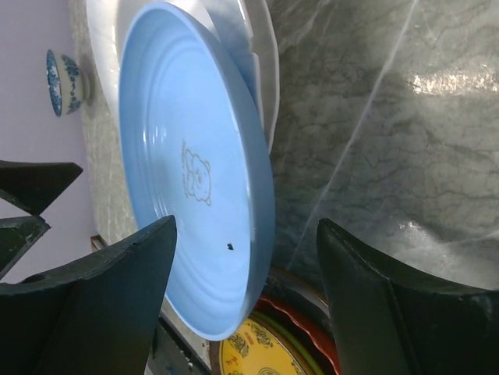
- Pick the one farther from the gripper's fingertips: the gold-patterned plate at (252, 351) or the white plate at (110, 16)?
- the white plate
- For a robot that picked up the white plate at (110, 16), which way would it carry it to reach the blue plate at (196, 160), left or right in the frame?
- right
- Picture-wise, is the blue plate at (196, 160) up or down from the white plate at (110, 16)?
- down
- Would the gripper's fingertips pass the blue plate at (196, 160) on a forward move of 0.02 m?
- nope
